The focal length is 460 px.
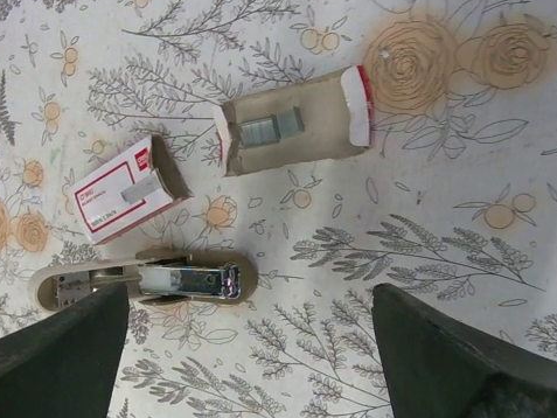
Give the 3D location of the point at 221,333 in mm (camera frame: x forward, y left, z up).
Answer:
(254, 33, -70)

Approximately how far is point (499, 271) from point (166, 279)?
161 mm

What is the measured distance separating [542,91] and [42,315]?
314 millimetres

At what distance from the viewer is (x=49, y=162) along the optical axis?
287mm

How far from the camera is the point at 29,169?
294mm

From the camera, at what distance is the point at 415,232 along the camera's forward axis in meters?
0.216

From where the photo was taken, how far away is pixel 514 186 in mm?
201

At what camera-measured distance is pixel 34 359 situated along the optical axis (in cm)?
8.1

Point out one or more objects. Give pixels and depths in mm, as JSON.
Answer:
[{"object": "short silver staple strip", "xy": [271, 130], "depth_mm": 229}, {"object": "tan stapler", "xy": [148, 283], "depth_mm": 243}]

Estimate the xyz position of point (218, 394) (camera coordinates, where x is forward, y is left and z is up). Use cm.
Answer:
(25.7, 3.5, -10.7)

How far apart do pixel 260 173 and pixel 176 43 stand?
86 millimetres

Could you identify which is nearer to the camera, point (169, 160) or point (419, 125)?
point (419, 125)

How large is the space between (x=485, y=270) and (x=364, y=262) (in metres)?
0.053

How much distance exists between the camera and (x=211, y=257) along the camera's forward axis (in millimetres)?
251

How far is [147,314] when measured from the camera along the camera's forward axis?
270 millimetres

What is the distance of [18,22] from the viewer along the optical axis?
28.8 cm

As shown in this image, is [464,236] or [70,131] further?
[70,131]
